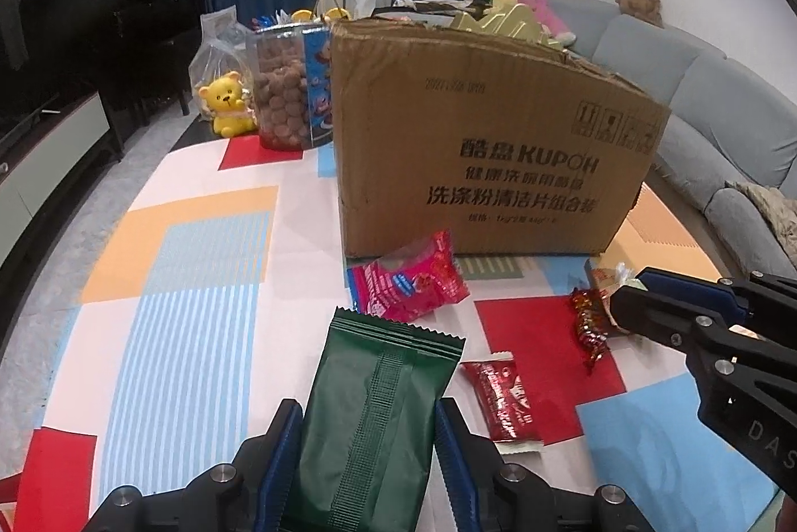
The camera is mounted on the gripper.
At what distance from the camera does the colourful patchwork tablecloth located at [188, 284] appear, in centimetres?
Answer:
The colourful patchwork tablecloth located at [188, 284] sits about 23.7 cm away.
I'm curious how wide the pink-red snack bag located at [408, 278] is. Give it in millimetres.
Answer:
Around 41 mm across.
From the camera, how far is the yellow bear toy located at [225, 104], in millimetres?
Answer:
The camera is 352 mm from the yellow bear toy located at [225, 104].
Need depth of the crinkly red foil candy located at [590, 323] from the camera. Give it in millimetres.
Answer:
201 mm, roughly.
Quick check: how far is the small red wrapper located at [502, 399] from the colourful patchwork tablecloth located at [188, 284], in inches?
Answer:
approx 8.8 in
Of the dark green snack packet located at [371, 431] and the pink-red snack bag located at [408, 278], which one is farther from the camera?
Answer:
That's the pink-red snack bag.
